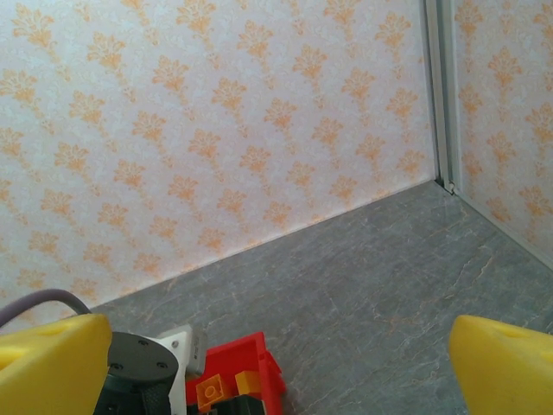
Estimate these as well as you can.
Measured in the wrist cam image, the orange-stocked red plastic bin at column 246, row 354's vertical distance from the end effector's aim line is 0.270 meters down.
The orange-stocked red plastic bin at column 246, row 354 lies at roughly 0.409 meters from the camera.
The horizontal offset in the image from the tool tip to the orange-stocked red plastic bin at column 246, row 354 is 0.041 meters to the left.
